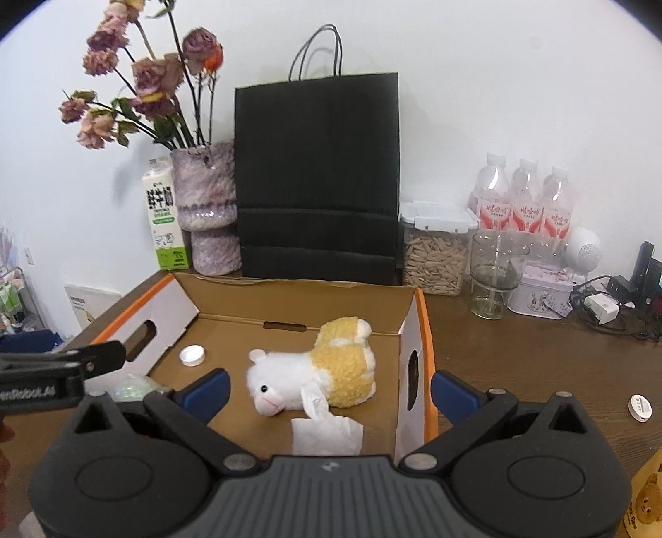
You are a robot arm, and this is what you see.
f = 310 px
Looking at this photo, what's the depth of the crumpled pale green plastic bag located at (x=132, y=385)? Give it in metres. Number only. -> 0.231
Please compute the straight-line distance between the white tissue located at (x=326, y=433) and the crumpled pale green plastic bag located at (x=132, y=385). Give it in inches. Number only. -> 7.1
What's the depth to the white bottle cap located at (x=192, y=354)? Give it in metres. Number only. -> 0.338
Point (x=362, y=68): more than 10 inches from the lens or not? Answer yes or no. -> Yes.
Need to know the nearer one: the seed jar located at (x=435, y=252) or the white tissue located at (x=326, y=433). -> white tissue
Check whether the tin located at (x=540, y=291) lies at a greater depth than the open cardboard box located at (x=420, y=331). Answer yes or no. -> Yes.
